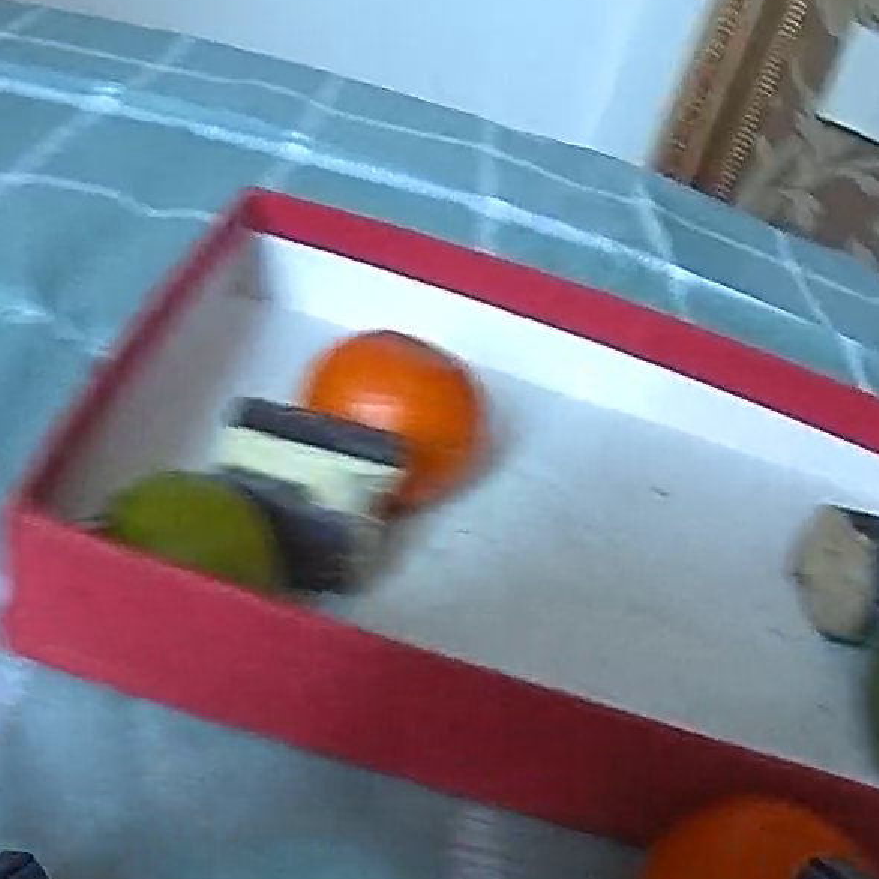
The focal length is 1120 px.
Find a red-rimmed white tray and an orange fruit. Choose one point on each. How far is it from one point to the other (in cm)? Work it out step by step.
Red-rimmed white tray: at (584, 639), depth: about 25.1 cm
Orange fruit: at (392, 383), depth: about 24.8 cm
Offset across the image: about 7.2 cm
Depth offset = 25.1 - 24.8 = 0.3 cm
Distance = sqrt(offset across the image^2 + depth offset^2) = sqrt(7.2^2 + 0.3^2) = 7.2 cm
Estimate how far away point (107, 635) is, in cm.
18.9
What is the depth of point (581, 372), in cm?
34.4
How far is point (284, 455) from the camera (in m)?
0.216
